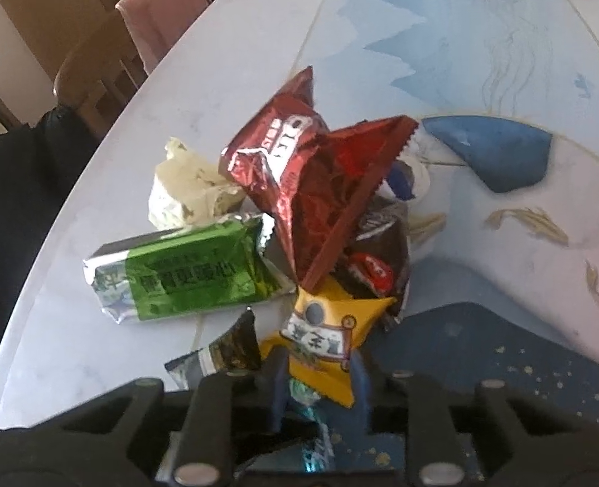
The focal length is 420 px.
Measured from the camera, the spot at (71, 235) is 31.1 cm away.
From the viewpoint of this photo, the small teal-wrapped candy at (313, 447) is 16.6 cm away.
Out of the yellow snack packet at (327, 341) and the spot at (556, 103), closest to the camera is the yellow snack packet at (327, 341).
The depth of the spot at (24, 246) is 52.6 cm.
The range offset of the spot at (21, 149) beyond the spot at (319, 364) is 36.3 cm.
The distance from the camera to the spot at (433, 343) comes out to 18.7 cm.
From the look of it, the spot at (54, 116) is 55.7 cm from the camera.
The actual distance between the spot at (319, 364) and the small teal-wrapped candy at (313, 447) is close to 3.8 cm.
